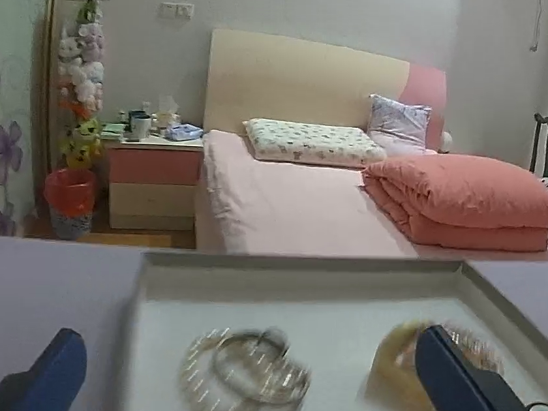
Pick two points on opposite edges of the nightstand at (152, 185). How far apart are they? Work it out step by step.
True size ≈ 47.0 cm
Opposite edges: (152, 229), (154, 136)
Size in the image = √((154 - 152)² + (229 - 136)²) = 93 px
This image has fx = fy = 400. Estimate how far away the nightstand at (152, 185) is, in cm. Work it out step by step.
Depth = focal length × true size / size in the image = 400 × 47.0 / 93 = 202.2 cm
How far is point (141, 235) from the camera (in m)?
1.942
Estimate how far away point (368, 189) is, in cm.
161.0
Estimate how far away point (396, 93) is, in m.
2.203
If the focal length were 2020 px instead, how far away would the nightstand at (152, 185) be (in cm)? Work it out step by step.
Depth = focal length × true size / size in the image = 2020 × 47.0 / 93 = 1020.9 cm
